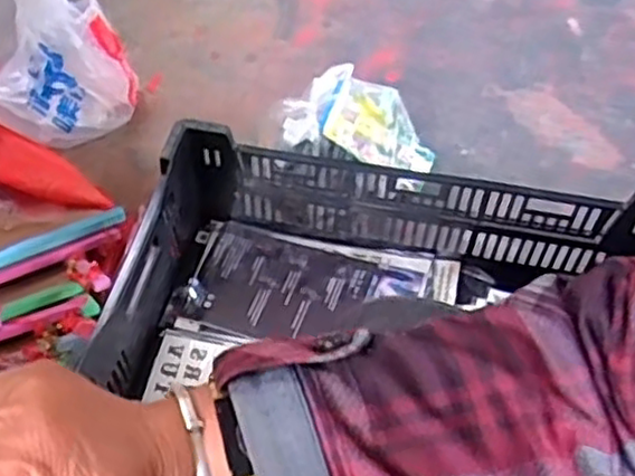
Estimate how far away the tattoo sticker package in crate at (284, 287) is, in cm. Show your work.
Opposite edges: (202, 256), (424, 297)
True span: about 28.7 cm
Apparent span = sqrt((424 - 202)^2 + (297 - 256)^2) = 226 px
Focal length: about 750 px
Distance from the camera = focal length * true span / apparent span = 750 * 28.7 / 226 = 95.2 cm
